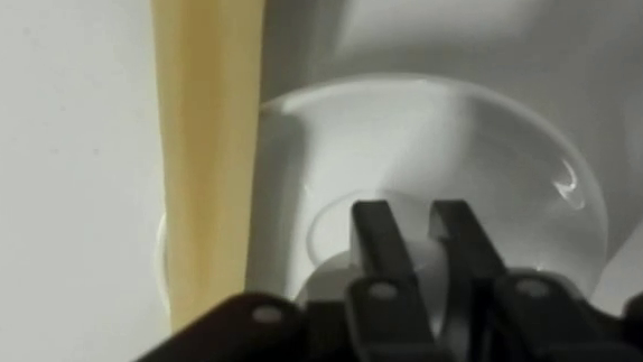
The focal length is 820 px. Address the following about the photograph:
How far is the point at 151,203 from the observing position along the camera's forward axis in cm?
23.5

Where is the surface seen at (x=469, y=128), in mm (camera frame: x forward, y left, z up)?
(210, -37, 13)

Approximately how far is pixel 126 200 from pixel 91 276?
3.3cm

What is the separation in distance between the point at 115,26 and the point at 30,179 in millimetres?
57

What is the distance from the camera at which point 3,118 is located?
215 mm

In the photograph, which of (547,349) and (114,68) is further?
(114,68)

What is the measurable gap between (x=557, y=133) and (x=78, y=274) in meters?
0.146

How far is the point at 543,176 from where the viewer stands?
220mm

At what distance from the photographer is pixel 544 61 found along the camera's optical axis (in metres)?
0.213

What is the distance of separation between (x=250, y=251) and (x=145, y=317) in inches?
2.05

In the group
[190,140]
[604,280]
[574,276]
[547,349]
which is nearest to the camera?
[547,349]

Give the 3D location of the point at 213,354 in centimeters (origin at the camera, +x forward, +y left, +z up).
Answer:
(10.9, 1.4, -2.3)

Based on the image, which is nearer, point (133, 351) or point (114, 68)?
point (114, 68)

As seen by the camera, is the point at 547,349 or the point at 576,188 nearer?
the point at 547,349

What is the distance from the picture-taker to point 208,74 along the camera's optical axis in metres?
0.173

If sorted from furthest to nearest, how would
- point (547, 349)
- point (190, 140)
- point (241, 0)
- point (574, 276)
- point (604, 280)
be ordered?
point (604, 280) → point (574, 276) → point (190, 140) → point (241, 0) → point (547, 349)

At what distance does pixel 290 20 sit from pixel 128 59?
43 mm

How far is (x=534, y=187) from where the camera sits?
22.2cm

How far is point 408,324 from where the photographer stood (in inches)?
4.71

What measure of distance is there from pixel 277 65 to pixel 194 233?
4.8cm

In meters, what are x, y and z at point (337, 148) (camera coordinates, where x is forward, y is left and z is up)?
(0.215, -0.004, 0.009)

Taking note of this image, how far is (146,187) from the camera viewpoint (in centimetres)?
23.2

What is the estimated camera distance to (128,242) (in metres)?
0.244
